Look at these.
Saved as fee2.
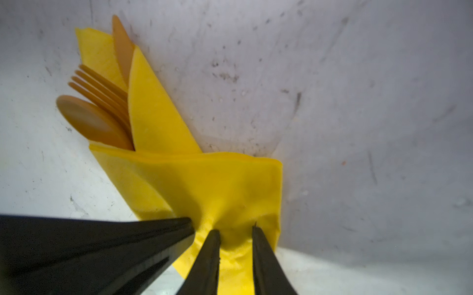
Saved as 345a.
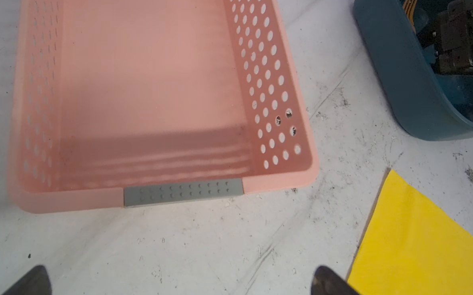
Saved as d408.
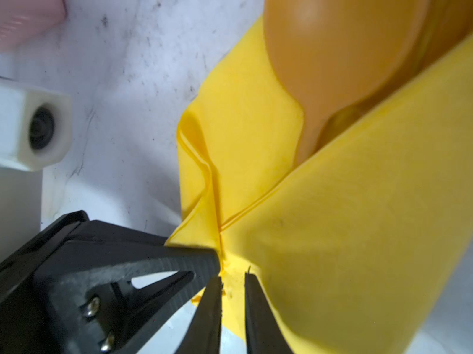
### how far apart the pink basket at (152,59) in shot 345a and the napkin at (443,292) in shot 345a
roughly 379 millimeters

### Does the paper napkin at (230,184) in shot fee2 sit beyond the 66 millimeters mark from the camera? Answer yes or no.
yes

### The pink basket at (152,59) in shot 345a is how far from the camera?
I'd estimate 279 millimeters.

